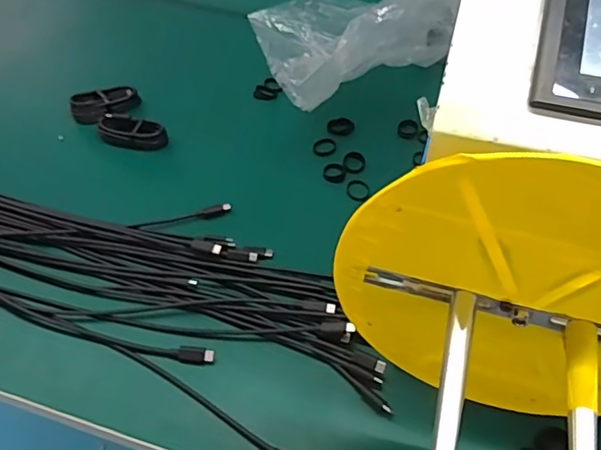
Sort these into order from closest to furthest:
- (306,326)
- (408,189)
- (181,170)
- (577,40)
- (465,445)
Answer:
(408,189) < (577,40) < (465,445) < (306,326) < (181,170)

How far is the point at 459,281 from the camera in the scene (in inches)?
10.88

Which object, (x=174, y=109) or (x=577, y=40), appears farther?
(x=174, y=109)

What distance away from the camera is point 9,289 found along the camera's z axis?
0.48 meters

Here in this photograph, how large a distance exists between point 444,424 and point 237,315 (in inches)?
9.97

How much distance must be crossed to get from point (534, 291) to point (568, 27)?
139 mm

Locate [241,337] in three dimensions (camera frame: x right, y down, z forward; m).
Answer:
(-0.047, 0.091, 0.452)

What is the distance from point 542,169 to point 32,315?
411mm

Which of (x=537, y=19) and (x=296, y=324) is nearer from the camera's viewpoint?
(x=537, y=19)

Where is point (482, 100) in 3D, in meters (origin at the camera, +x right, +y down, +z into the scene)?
(0.094, -0.064, 0.274)

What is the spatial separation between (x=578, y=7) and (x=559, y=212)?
0.13 meters

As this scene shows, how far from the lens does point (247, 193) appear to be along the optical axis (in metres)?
0.62

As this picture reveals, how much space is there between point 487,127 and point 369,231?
0.261 feet

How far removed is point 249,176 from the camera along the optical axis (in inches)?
24.67

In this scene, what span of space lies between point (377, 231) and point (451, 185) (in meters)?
0.05

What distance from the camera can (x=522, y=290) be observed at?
0.870 ft

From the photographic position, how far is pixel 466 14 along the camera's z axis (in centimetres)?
29.2

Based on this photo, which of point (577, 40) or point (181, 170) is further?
point (181, 170)

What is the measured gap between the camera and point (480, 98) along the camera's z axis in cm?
27.5

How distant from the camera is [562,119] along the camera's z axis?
26.5 centimetres

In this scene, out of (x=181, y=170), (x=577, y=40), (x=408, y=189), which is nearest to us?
(x=408, y=189)

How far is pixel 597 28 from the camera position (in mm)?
270

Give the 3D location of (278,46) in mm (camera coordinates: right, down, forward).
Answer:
(-29, -242, 739)
